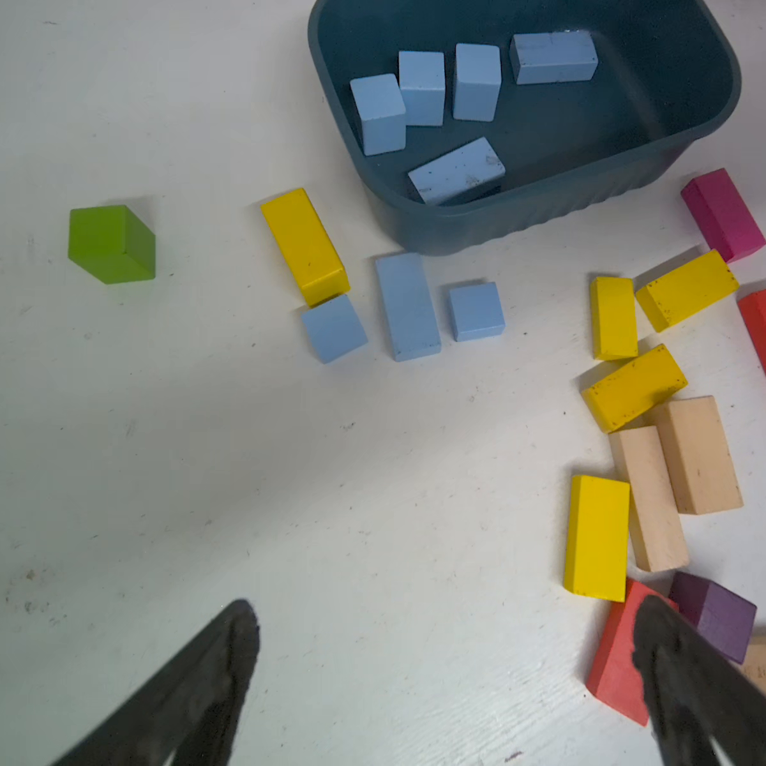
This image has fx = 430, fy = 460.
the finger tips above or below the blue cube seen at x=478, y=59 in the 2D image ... below
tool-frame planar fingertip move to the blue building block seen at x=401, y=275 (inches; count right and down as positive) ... -1.1, -0.8
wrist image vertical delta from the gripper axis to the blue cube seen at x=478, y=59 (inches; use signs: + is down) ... -5.3
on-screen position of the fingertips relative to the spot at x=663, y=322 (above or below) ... below
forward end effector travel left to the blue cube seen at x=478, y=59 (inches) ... 11.3
